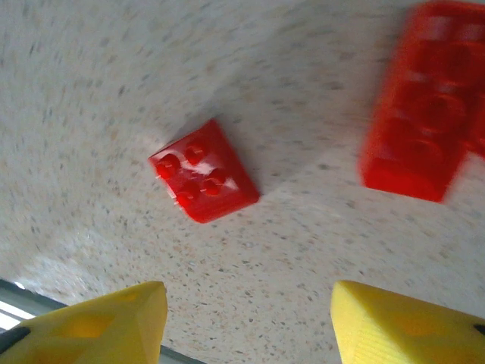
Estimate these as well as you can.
### Does the end effector need a leftward or rightward shift to align with the longer red lego at (424,102)?
right

### Does the end effector need a leftward or rightward shift to align with the small red lego at (203,182)?
left

### What depth would a depth sensor at the camera report for the longer red lego at (424,102)?
9.9 cm

### Question for the scene: gripper goes 2.2 cm ahead in its facing direction — is the small red lego at (203,182) still beyond it? Answer yes or no.
yes

### Is the small red lego at (203,182) higher or lower than the gripper's aim point in the wrist camera, and by what distance?
up by 1.5 cm

### vertical offset, wrist-cam image, gripper line to the longer red lego at (424,102)
up by 5.3 cm

